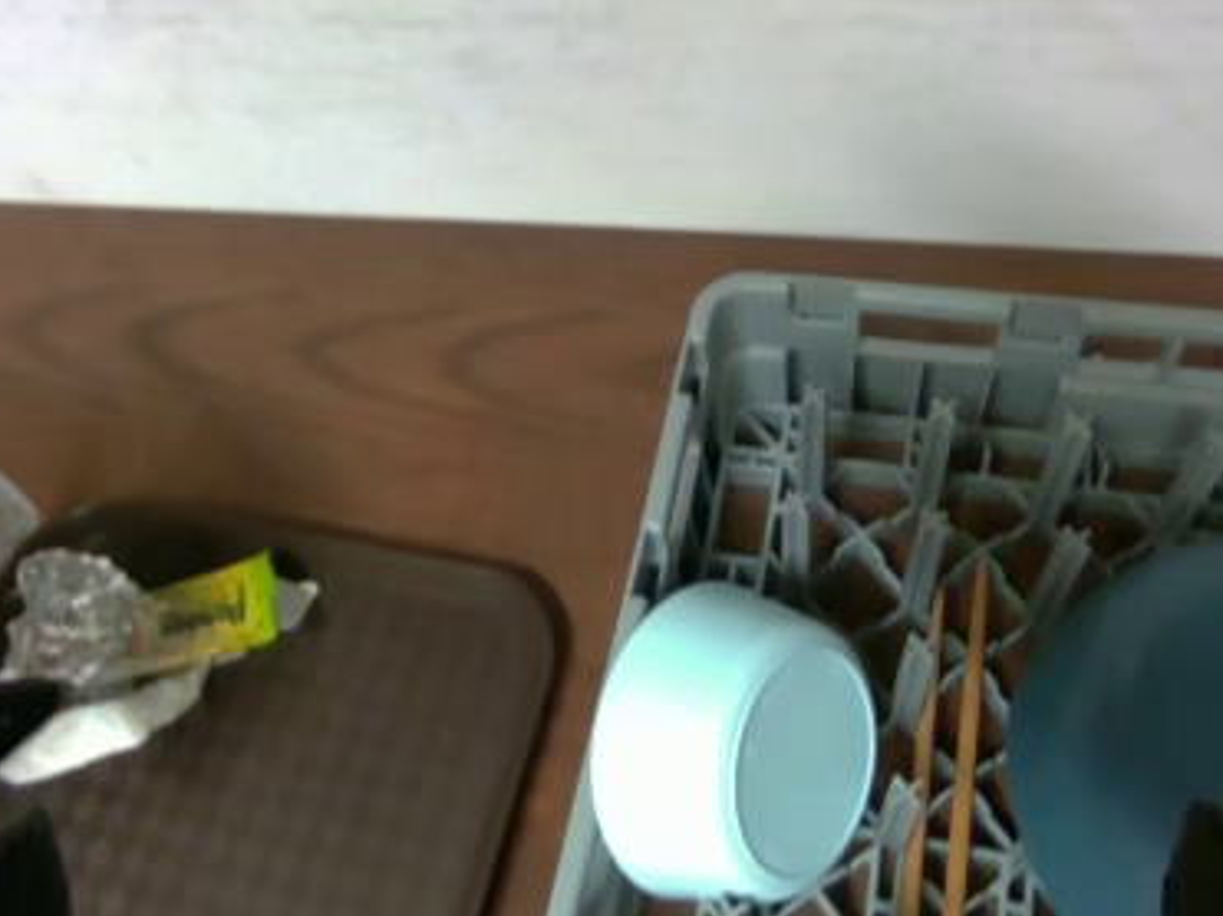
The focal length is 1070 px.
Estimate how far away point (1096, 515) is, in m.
0.499
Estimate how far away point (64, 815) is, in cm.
49.8
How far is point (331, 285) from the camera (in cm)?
65.3
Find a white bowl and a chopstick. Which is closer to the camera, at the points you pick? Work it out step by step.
White bowl: pixel (733, 743), depth: about 35.2 cm
Chopstick: pixel (921, 739), depth: about 44.9 cm
Comparison: 35.2 < 44.9
Closer: white bowl
